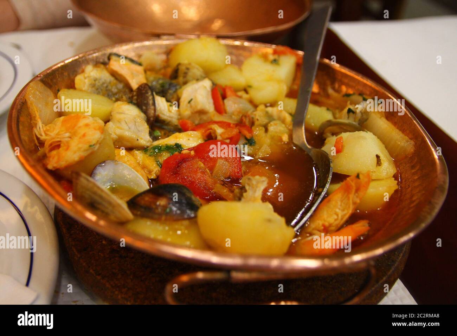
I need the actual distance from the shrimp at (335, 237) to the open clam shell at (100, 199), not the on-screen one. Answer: 5.4 inches
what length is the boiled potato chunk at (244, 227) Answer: 2.1 inches
